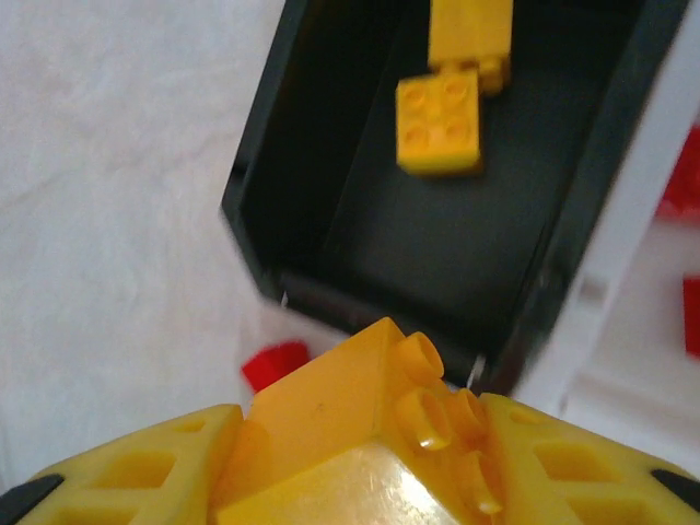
The distance between the lens and the point at x=671, y=376 is 170 millimetres.
Going straight from the point at x=537, y=230 to the point at x=641, y=20 covers 92 millimetres.
From the viewpoint of this photo, the point at x=673, y=85 is 108 millimetres away.
From the viewpoint of this photo, the point at x=459, y=357 is 161 millimetres away.
